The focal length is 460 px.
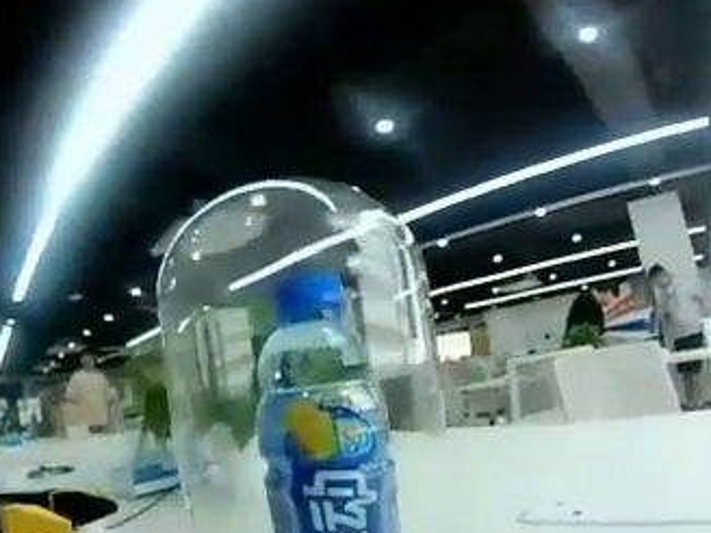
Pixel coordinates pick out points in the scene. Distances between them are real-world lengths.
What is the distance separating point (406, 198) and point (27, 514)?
416.7 cm

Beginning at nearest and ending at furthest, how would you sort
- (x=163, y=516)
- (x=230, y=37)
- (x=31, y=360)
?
(x=163, y=516), (x=230, y=37), (x=31, y=360)

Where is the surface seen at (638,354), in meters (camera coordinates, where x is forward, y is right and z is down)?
(1.270, 0.923, 0.231)

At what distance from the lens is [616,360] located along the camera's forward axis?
1.265 m

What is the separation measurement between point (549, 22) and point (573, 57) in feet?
1.313

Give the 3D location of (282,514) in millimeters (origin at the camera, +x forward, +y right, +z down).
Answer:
(203, -36, 123)

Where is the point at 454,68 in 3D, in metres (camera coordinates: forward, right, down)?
(2.842, 0.665, -1.357)

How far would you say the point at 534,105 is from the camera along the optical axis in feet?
10.536

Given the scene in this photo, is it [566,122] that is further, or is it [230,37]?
[566,122]

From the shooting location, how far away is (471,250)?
5.553 metres

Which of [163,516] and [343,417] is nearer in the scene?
[343,417]

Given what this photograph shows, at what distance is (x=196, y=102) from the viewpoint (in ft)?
8.929

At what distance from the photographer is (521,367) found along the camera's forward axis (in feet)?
6.674

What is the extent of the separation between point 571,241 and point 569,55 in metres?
3.191

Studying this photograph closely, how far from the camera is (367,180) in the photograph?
3920mm

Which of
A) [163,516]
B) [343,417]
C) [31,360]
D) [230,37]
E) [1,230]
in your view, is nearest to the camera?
[343,417]

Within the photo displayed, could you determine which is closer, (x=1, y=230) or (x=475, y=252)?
(x=1, y=230)

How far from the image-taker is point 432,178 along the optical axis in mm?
3999

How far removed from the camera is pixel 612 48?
2.625 metres

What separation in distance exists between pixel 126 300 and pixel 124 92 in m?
3.110

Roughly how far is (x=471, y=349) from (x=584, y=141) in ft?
8.714

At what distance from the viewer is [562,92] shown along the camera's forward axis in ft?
10.088

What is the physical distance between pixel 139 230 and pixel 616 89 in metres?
4.173
